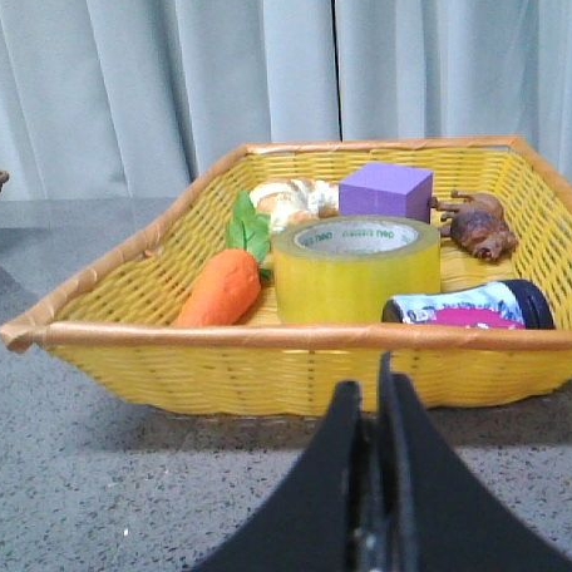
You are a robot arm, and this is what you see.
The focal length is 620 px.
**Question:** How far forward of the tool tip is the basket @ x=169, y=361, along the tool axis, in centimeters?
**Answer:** 14.1

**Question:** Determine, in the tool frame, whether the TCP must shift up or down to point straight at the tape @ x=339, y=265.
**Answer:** down

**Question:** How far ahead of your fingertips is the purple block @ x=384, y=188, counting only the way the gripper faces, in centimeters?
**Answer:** 37.2

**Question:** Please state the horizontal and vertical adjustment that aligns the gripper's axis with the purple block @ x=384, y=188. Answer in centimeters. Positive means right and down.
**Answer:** (1.2, 4.9)

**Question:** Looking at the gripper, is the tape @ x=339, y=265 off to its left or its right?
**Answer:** left

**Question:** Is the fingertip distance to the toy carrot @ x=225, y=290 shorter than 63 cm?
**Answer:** yes

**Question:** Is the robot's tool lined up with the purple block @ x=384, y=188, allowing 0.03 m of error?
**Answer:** no

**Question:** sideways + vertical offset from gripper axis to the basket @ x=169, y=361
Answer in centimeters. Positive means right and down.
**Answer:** (-8.9, 6.9)

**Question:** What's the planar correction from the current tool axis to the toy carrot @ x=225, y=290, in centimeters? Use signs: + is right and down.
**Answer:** (-9.1, 8.5)

